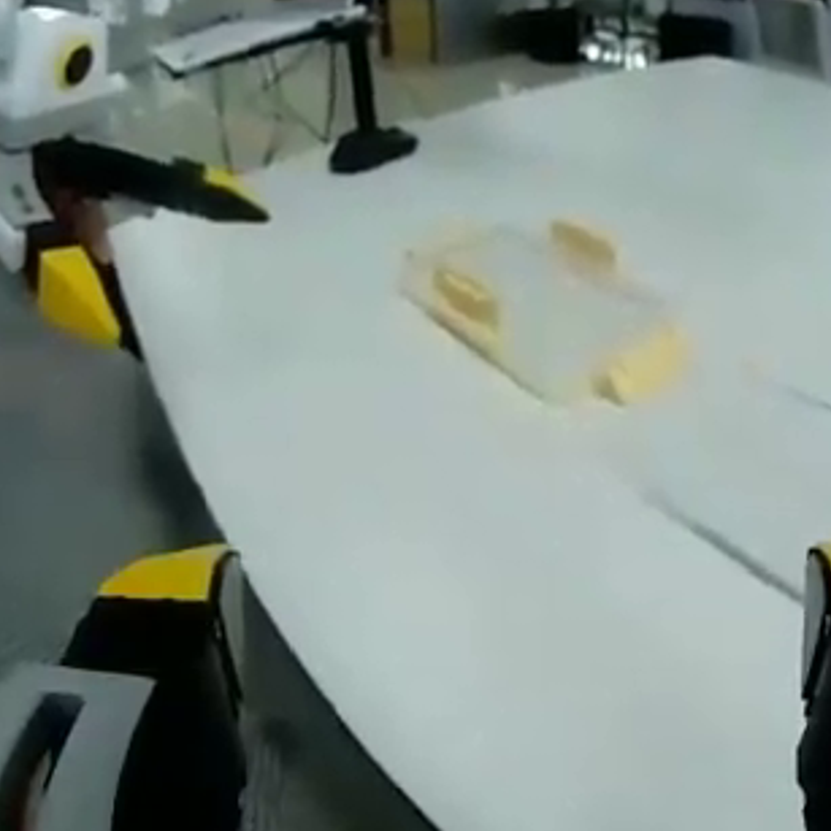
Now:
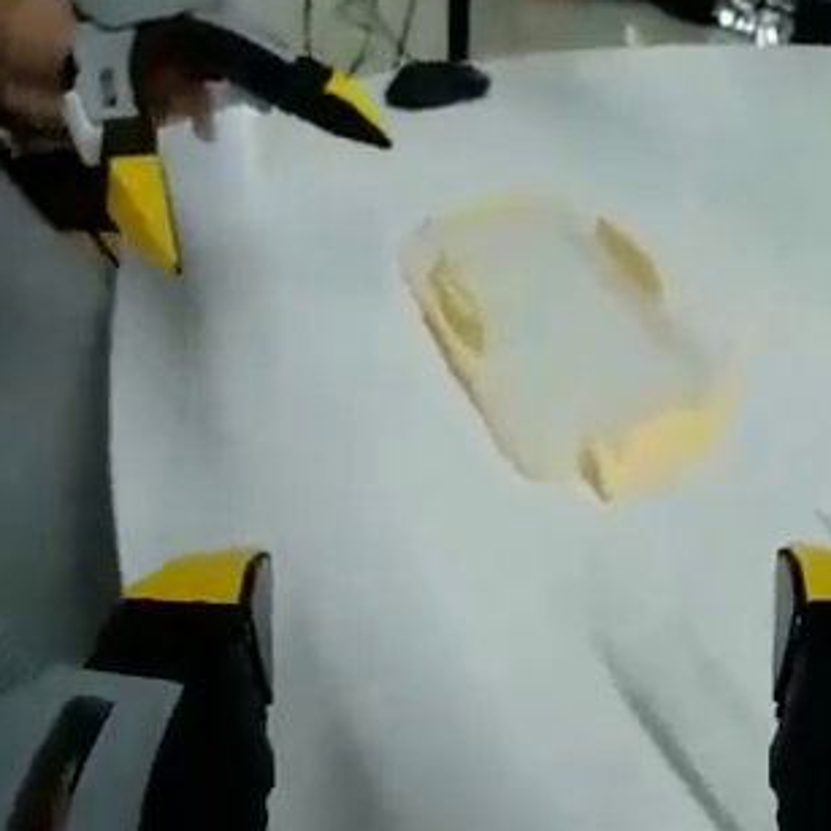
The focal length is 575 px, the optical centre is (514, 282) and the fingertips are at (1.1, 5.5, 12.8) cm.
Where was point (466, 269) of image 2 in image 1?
[466, 268]
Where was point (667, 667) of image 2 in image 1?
[709, 499]
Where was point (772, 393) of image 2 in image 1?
[727, 316]
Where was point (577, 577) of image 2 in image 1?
[615, 459]
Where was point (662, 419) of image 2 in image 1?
[650, 346]
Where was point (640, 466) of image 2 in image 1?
[644, 379]
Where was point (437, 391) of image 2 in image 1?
[457, 365]
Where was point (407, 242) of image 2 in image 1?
[400, 266]
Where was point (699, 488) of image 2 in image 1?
[692, 385]
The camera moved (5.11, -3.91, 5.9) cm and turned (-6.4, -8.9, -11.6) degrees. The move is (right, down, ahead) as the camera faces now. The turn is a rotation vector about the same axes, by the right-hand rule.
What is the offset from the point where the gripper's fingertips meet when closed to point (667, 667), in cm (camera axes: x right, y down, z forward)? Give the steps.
Same point in image 1: (709, 499)
Lens distortion: too large to triangulate
Depth ~ 15.5 cm
Right of the camera ~ 5.1 cm
Down from the camera ~ 12.8 cm
From the fingertips = (right, down, depth) - fingertips = (5.1, 12.8, 15.5) - (1.1, 5.5, 12.8) = (4.0, 7.3, 2.7) cm
Between the fingers? no
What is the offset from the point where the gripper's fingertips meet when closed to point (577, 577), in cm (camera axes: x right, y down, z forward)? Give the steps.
Same point in image 1: (615, 459)
Lens distortion: too large to triangulate
Depth ~ 18.4 cm
Right of the camera ~ 2.2 cm
Down from the camera ~ 10.5 cm
From the fingertips = (right, down, depth) - fingertips = (2.2, 10.5, 18.4) - (1.1, 5.5, 12.8) = (1.1, 5.0, 5.6) cm
Between the fingers? no
